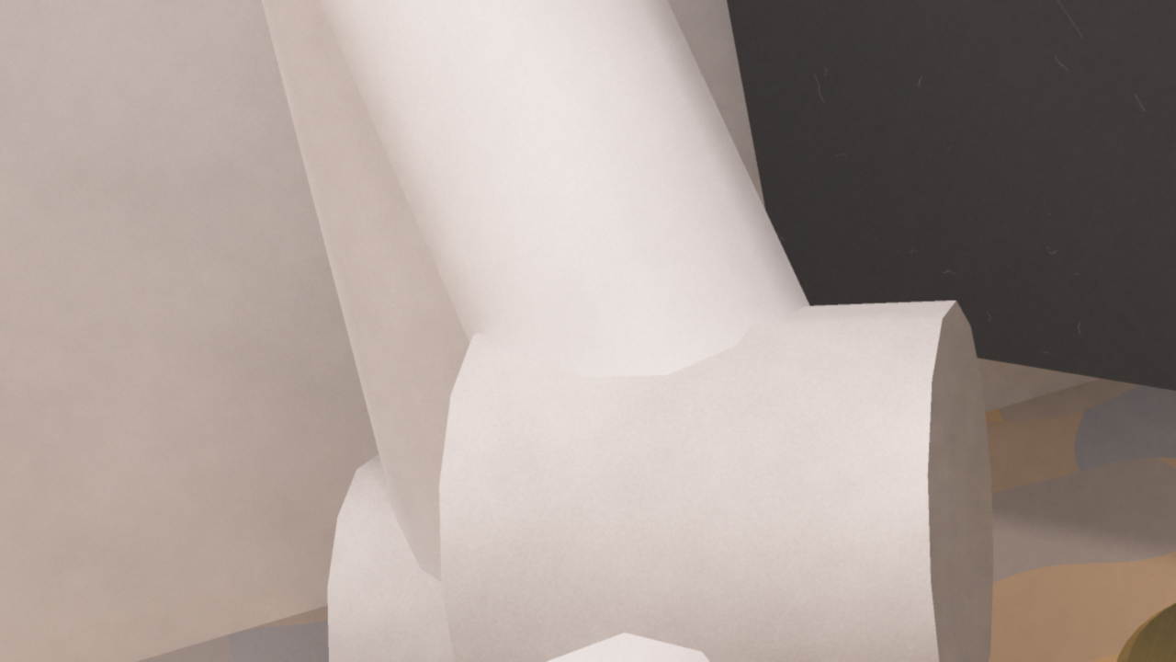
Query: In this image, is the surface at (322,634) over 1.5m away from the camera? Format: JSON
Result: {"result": false}
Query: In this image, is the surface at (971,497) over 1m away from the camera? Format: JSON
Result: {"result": false}
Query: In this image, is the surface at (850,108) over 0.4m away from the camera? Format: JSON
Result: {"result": true}
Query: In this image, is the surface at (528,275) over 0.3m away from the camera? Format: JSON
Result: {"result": true}
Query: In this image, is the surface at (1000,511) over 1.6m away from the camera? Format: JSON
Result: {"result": false}
